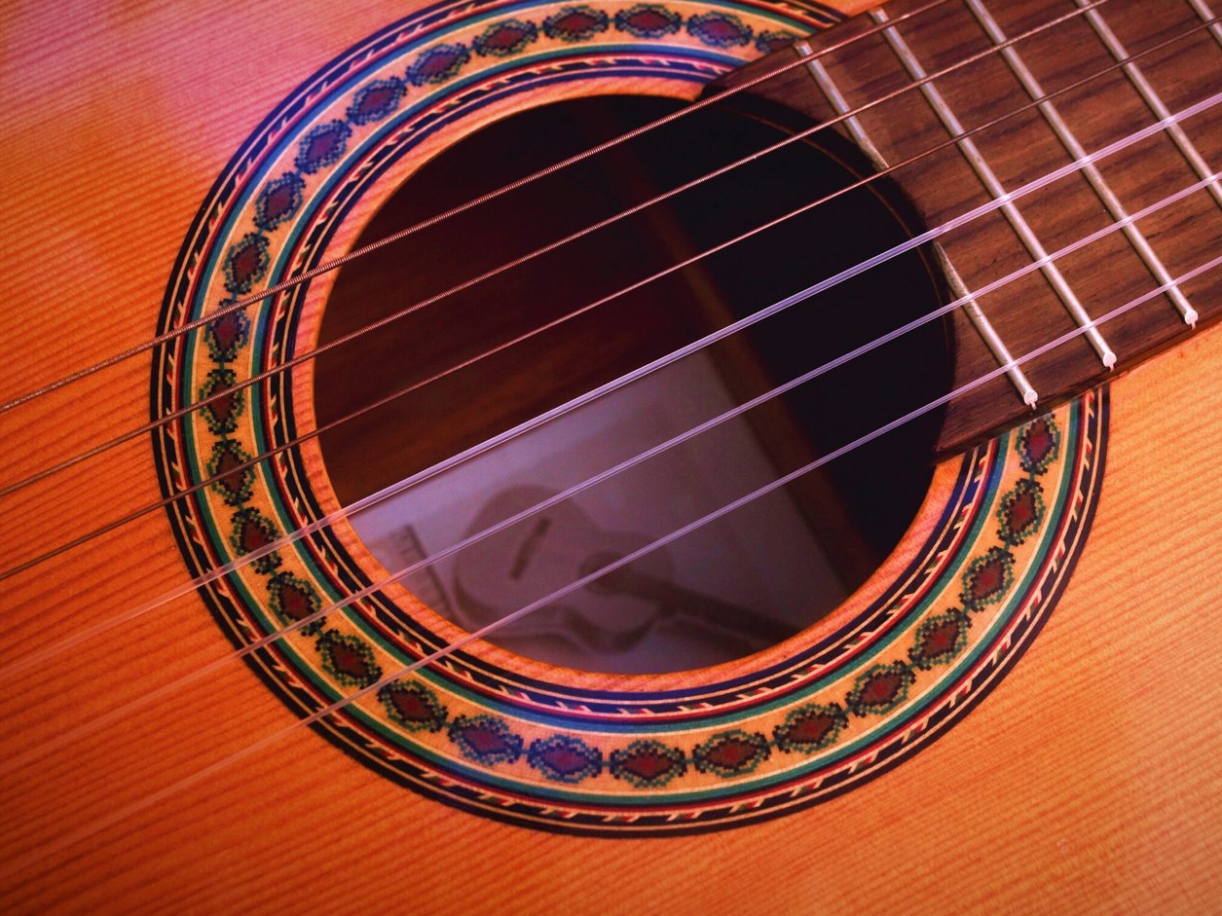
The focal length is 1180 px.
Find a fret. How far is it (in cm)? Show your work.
Position in the image: (938, 246)
Endpoints: (800, 44), (1034, 406)
Apparent size = √((1034 - 800)² + (406 - 44)²) = 431 px
Physical size ≈ 5.3 cm
Depth = focal length · physical size / apparent size = 1180 · 5.3 / 431 = 14.5 cm
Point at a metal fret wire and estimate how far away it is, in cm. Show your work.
Position in the image: (998, 194)
Endpoints: (876, 10), (1110, 365)
Apparent size = √((1110 - 876)² + (365 - 10)²) = 425 px
Physical size ≈ 5.3 cm
Depth = focal length · physical size / apparent size = 1180 · 5.3 / 425 = 14.7 cm
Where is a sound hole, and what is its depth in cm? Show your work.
Position in the image: (632, 420)
Endpoints: (319, 396), (945, 378)
Apparent size = √((945 - 319)² + (396 - 378)²) = 626 px
Physical size ≈ 9.7 cm
Depth = focal length · physical size / apparent size = 1180 · 9.7 / 626 = 18.3 cm
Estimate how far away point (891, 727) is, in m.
0.14
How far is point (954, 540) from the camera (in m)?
0.14
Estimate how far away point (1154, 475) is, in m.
0.14
